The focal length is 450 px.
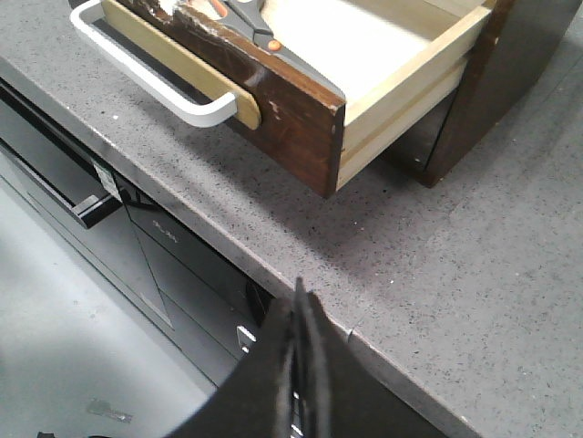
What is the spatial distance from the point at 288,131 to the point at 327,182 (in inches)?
1.53

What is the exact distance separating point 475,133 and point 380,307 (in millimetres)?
207

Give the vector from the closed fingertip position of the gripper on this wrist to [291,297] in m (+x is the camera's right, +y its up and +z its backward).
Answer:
(-0.001, -0.044, -0.262)

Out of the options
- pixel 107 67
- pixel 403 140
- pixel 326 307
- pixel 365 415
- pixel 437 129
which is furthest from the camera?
pixel 107 67

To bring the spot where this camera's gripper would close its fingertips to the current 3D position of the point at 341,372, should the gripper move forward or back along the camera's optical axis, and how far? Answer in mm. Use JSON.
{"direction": "back", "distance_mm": 39}

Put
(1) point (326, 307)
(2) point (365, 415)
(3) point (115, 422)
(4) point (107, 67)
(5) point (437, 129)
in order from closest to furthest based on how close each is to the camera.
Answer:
(2) point (365, 415) → (1) point (326, 307) → (5) point (437, 129) → (4) point (107, 67) → (3) point (115, 422)

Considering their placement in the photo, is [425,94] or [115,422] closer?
[425,94]

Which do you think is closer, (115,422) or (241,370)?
(241,370)

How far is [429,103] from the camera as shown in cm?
32.8

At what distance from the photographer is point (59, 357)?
1.197m

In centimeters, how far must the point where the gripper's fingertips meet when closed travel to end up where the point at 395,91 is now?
19.2

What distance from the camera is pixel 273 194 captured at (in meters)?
0.428

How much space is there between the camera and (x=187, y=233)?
1.709ft

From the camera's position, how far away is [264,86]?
258 mm

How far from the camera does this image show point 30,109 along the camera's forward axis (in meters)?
0.604

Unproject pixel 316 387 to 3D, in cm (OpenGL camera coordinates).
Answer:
(0.5, -2.9, -7.4)

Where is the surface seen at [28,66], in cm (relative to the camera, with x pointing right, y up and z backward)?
(-30.9, 16.9, -53.8)

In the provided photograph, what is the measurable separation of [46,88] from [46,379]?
0.931 metres

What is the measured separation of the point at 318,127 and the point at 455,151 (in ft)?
0.761

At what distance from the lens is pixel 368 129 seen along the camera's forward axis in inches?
10.64

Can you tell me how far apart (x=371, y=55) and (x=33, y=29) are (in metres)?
0.467

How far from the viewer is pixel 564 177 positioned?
460 millimetres

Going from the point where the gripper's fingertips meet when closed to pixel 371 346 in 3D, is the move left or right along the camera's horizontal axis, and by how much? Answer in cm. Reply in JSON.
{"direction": "right", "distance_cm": 6.0}

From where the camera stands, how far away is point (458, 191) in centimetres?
44.0

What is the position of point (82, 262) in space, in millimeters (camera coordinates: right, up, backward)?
(-626, -163, -1371)

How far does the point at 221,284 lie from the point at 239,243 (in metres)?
0.174

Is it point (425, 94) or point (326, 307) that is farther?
point (326, 307)
